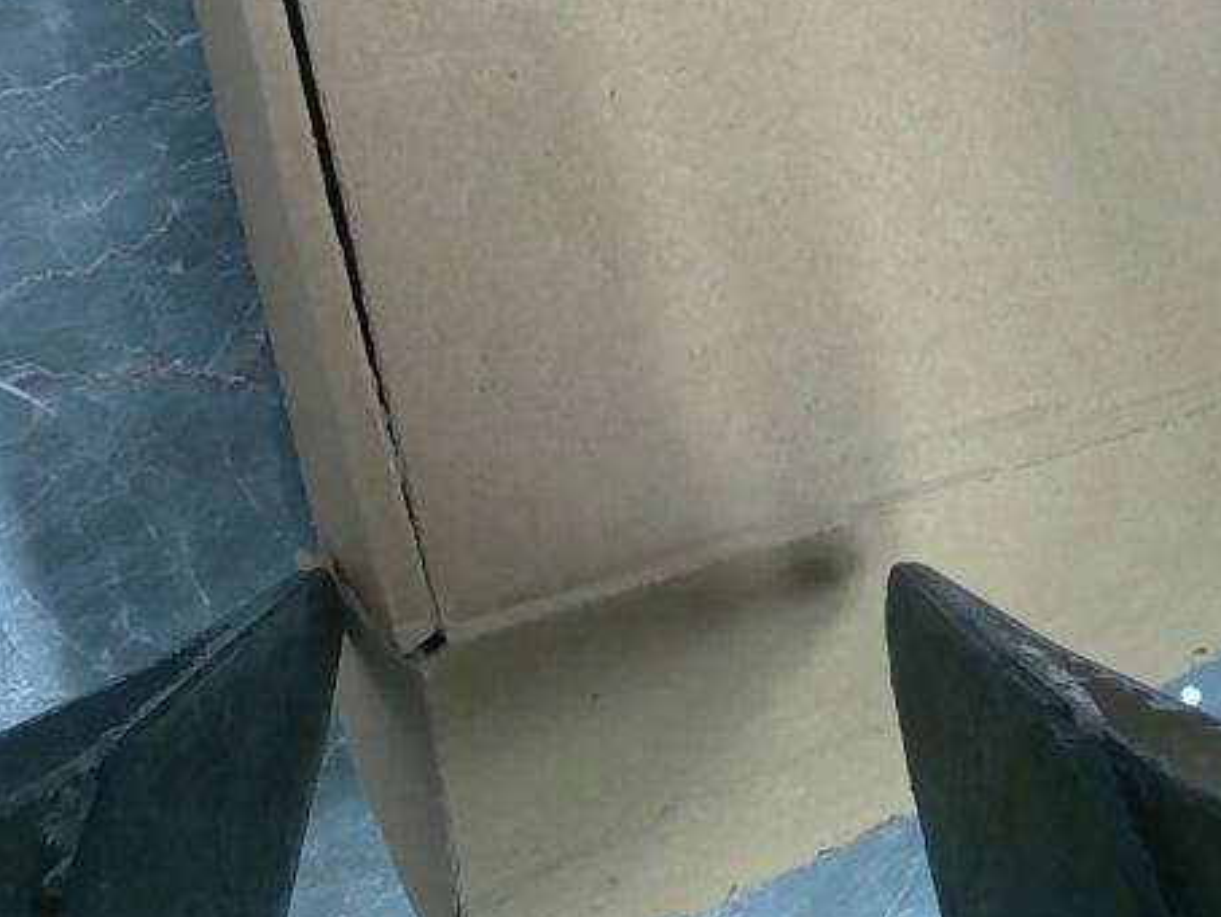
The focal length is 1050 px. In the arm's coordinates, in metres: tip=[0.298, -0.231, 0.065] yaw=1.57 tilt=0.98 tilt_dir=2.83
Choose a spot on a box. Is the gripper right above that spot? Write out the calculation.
Box: pixel (627, 622)
Spot straight below the gripper: (599, 590)
Gap right in the image ≈ -0.001 m
Gap up in the image ≈ -0.003 m
Image right, in the arm's axes = (cos(yaw), sin(yaw)) = (cos(1.57), sin(1.57)) = (0.001, 1.000)
Image up, in the arm's axes = (-sin(yaw), cos(yaw)) = (-1.000, 0.001)
Move = gap right × image right + gap up × image up = -0.001 × (0.001, 1.000) + (-0.003) × (-1.000, 0.001) = (0.003, -0.001) m
Target = tip + move = (0.298, -0.231) + (0.003, -0.001) = (0.301, -0.232) m
Distance to move = √(0.003² + (-0.001)²) = 0.003 m
Lined up (within 0.02 m)? 0.003 < 0.02, so yes
